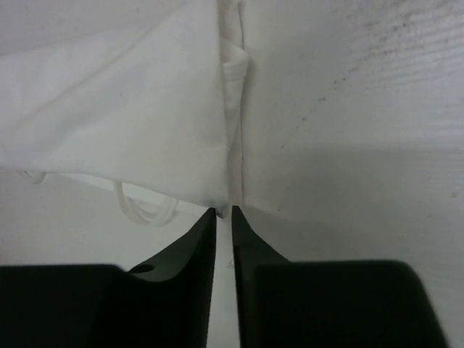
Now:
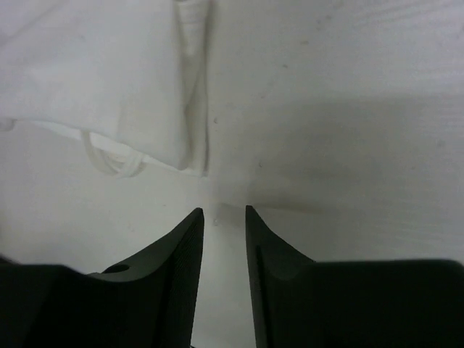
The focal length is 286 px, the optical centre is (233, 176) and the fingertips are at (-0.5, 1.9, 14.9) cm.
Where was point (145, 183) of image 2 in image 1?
[175, 231]
